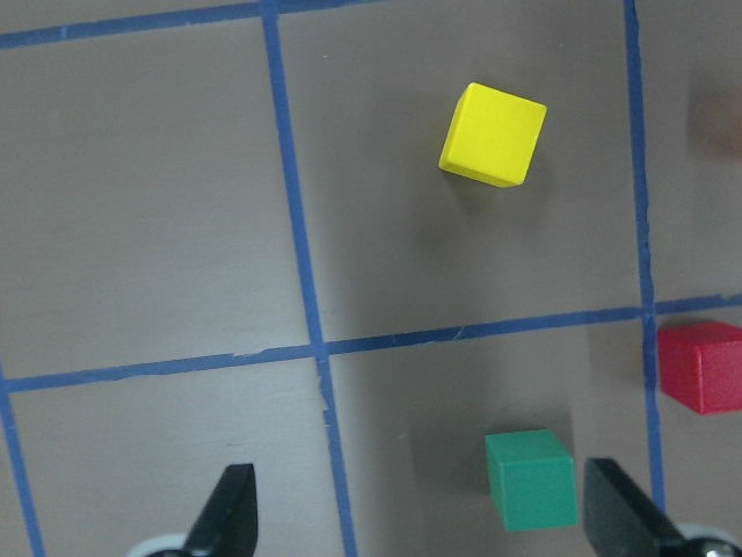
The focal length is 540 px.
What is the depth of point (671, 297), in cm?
39.7
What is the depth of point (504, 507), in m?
0.363
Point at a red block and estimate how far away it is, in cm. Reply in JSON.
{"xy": [699, 354], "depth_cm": 35.5}
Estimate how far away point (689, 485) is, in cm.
41.4
